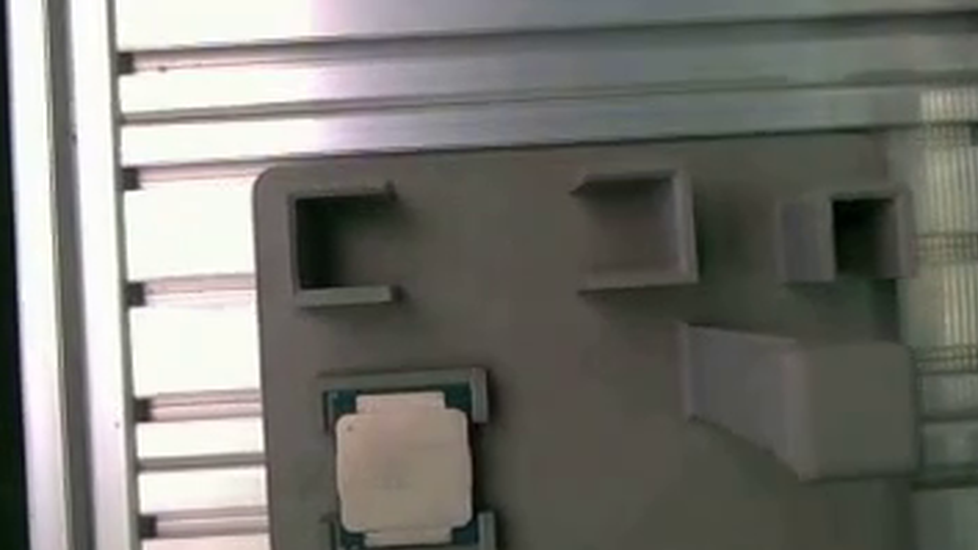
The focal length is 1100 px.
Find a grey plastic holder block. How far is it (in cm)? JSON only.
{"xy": [838, 233], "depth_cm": 36.9}
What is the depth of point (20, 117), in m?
0.376
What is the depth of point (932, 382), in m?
0.381
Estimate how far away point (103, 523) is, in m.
0.373
